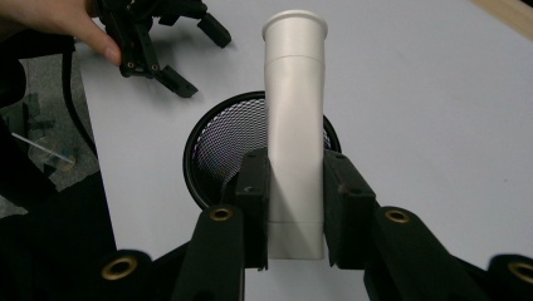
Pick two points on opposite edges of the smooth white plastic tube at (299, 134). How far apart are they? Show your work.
Physical size ≈ 2.0 cm
Edge pixels: (268, 134), (324, 134)
Size in the image = 324 - 268 = 56 px
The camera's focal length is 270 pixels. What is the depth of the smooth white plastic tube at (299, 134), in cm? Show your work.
Distance from the camera = focal length · physical size / size in the image = 270 · 2.0 / 56 = 9.6 cm
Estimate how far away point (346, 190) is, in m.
0.07
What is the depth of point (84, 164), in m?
1.03
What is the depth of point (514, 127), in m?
0.28
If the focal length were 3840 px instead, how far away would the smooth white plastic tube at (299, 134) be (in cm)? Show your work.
Distance from the camera = focal length · physical size / size in the image = 3840 · 2.0 / 56 = 137.1 cm
